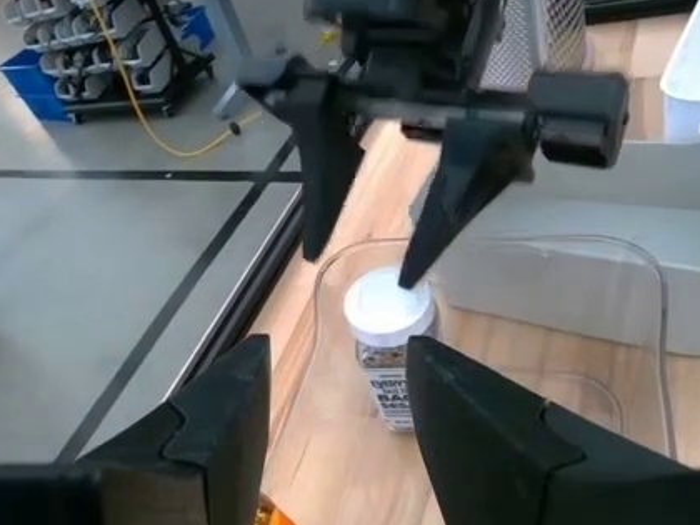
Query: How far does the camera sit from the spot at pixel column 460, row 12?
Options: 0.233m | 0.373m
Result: 0.233m
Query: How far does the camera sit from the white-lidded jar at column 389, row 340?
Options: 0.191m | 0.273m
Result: 0.273m
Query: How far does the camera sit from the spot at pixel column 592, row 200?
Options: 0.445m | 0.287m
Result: 0.445m
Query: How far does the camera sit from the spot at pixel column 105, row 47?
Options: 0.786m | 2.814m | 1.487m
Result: 2.814m
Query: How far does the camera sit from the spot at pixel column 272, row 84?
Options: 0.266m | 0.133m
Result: 0.266m
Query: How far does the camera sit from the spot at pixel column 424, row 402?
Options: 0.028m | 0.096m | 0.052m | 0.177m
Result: 0.096m
